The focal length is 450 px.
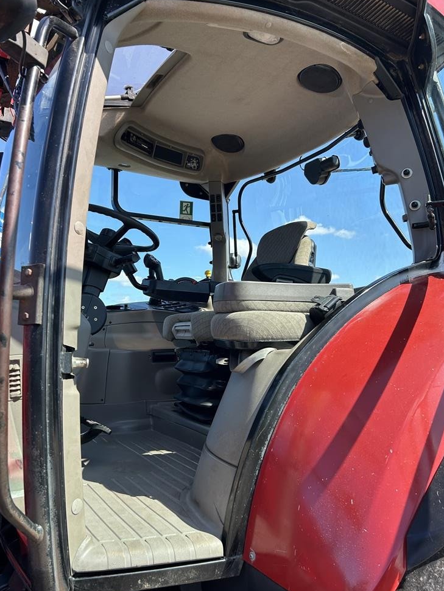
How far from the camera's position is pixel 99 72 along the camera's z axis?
1.16m

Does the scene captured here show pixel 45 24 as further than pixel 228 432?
No

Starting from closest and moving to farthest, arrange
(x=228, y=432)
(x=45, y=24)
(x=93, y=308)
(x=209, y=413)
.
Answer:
(x=45, y=24) < (x=228, y=432) < (x=209, y=413) < (x=93, y=308)

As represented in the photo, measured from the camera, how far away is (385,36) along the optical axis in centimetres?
140

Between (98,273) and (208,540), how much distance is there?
67.2 inches

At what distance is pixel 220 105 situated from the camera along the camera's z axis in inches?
96.1

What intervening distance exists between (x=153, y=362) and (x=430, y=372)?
74.3 inches

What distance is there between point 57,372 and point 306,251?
185 cm

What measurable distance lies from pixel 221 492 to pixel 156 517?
0.24m

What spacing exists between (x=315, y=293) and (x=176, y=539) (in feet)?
2.79

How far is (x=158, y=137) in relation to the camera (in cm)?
282

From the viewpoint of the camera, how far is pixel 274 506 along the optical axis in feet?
3.40

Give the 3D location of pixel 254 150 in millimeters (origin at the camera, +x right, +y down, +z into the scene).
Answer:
(215, -949, 2944)

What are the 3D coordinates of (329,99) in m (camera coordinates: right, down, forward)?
(0.53, -0.97, 2.21)

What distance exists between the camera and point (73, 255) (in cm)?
110

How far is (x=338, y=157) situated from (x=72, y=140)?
1.33m

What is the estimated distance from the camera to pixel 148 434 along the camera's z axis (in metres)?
2.32

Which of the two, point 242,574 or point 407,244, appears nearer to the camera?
point 242,574

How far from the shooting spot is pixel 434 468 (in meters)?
0.98

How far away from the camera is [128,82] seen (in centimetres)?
238

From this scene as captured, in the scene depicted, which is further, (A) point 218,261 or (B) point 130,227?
(A) point 218,261

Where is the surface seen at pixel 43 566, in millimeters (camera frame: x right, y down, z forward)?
(-384, 583, 966)

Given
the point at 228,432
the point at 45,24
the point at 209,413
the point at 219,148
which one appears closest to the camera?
the point at 45,24
